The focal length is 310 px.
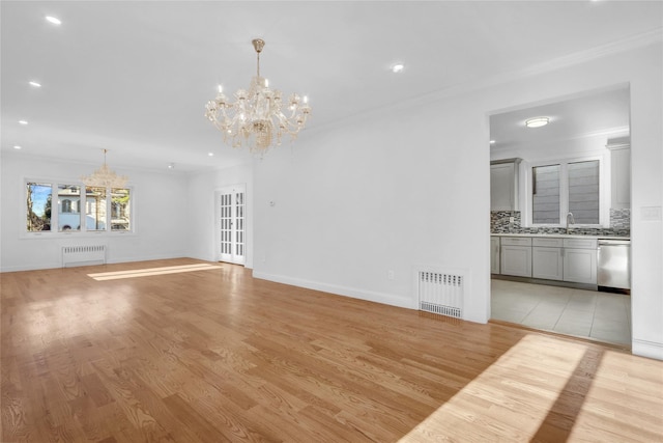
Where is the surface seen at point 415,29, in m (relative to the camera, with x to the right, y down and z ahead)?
(0.71, -1.61, 2.56)

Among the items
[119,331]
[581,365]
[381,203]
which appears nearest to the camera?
[581,365]

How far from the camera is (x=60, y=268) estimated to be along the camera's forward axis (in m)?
7.69

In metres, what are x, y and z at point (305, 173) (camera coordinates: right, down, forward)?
(-0.47, -0.84, 5.41)

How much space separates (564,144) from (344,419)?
6506 mm

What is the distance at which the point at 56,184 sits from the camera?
7.77 m

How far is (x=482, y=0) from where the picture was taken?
224cm

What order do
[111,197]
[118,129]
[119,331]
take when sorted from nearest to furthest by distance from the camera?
[119,331], [118,129], [111,197]

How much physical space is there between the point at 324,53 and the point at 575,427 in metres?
3.36

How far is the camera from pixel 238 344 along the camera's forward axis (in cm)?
292

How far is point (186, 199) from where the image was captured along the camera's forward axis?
10086mm

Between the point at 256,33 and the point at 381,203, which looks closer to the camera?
the point at 256,33

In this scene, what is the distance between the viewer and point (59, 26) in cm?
249

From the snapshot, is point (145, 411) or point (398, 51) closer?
point (145, 411)

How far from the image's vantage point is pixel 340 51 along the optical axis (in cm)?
289

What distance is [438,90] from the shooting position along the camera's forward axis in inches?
147

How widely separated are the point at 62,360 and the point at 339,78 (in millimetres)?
3772

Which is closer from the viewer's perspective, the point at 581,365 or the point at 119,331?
the point at 581,365

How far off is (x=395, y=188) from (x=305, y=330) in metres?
2.22

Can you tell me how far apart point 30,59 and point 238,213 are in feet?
18.1

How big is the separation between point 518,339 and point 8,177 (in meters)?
10.4

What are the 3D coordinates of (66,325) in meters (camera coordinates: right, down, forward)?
(-3.02, 1.18, 3.48)

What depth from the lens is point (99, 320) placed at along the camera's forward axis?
12.0 ft
